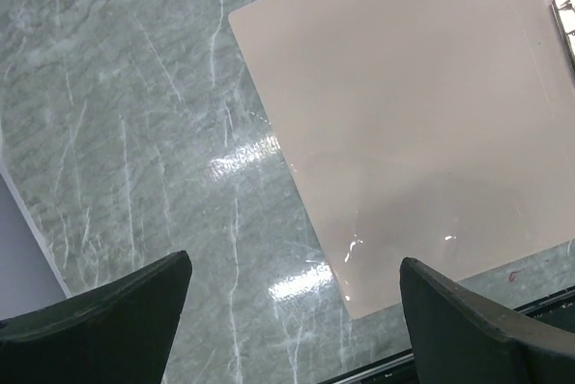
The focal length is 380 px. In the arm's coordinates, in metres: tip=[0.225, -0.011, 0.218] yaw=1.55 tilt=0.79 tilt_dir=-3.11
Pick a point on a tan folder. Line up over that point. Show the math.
Tan folder: pixel (421, 103)
Where the gripper would land: (316, 218)
Error right in the image: about 0.094 m
Error up in the image: about 0.104 m
Image right, in the arm's axes = (cos(yaw), sin(yaw)) = (cos(1.55), sin(1.55)) = (0.021, 1.000)
Image up, in the arm's axes = (-sin(yaw), cos(yaw)) = (-1.000, 0.021)
Move = error right * image right + error up * image up = 0.094 * (0.021, 1.000) + 0.104 * (-1.000, 0.021) = (-0.102, 0.096) m
New position = tip + move = (0.225, -0.011) + (-0.102, 0.096) = (0.123, 0.085) m
Distance to move = sqrt((-0.102)^2 + 0.096^2) = 0.140 m
Lined up to begin with (within 0.02 m)? 0.140 >= 0.02, so no
